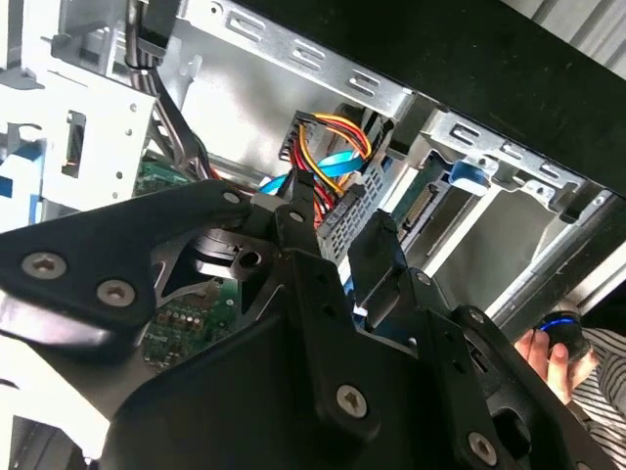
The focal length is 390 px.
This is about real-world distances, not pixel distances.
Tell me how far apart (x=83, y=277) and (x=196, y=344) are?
396 millimetres

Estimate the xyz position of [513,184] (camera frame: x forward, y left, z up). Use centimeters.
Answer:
(18.3, -9.6, 2.3)

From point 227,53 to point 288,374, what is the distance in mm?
275

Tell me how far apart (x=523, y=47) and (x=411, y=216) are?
8.8cm

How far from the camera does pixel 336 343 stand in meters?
0.074

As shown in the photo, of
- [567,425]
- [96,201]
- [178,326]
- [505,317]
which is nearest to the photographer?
[567,425]

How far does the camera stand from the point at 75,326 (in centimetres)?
6.2

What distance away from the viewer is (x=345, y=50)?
128mm

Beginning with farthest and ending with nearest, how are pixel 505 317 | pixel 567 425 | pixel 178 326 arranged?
pixel 178 326, pixel 505 317, pixel 567 425

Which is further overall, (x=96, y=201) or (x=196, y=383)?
(x=96, y=201)

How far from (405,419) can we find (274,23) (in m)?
0.118

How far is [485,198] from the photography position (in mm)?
190

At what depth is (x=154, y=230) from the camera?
8.5 cm

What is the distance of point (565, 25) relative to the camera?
29.4cm

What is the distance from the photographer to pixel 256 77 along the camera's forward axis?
0.299 m

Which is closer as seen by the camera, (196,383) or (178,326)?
(196,383)

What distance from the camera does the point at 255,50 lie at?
0.131 m

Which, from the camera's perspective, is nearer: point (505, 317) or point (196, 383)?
point (196, 383)

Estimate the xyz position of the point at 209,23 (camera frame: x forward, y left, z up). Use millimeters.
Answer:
(126, 33, 69)

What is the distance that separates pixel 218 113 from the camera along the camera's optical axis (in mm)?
312

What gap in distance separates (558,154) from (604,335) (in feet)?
2.408

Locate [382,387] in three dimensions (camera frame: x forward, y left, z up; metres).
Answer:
(0.076, -0.014, -0.030)

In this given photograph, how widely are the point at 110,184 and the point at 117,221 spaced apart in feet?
0.302
